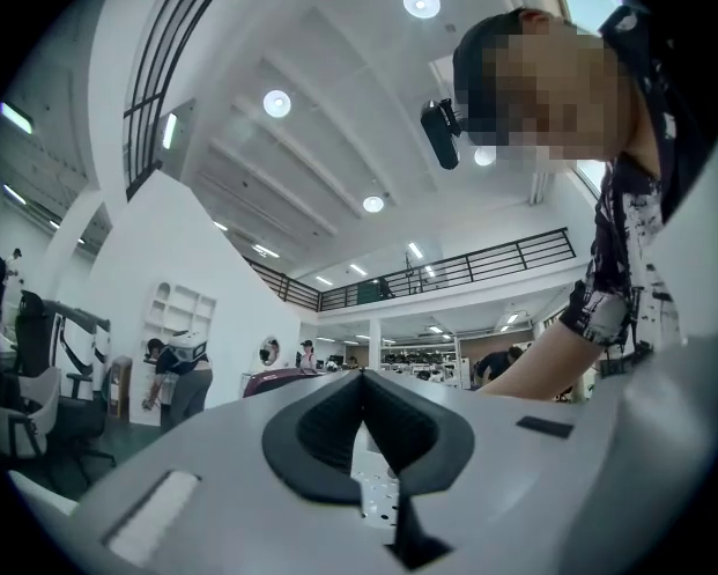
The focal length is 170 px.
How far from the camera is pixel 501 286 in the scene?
10.427 feet

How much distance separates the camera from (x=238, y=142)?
3477 millimetres

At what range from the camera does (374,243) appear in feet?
20.104

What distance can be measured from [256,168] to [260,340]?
5004mm

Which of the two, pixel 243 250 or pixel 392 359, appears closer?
pixel 392 359

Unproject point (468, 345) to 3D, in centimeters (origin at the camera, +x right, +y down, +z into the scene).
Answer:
(532.2, 282.7, 747.6)

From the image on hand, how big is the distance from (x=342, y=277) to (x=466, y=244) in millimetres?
6186

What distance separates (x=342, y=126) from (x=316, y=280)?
7327 millimetres

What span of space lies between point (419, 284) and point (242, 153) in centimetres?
660.8

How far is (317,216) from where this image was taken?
6216mm

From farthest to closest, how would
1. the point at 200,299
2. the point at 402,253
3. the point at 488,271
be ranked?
1. the point at 402,253
2. the point at 488,271
3. the point at 200,299

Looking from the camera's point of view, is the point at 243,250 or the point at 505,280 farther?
the point at 243,250

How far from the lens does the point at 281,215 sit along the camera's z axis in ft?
19.855

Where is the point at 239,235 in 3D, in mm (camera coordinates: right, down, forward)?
(-5201, -2262, 6583)

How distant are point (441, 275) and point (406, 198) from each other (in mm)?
3022

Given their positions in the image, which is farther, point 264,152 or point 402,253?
point 402,253

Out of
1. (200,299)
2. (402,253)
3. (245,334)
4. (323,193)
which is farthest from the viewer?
(402,253)

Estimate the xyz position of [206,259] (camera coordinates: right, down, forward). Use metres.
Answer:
(-2.572, -0.458, 2.370)

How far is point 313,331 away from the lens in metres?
7.348

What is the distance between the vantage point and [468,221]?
431.9 cm

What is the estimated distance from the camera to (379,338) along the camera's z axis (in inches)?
182.73

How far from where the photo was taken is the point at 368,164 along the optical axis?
4342 millimetres

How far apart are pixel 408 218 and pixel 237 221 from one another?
6.712 meters
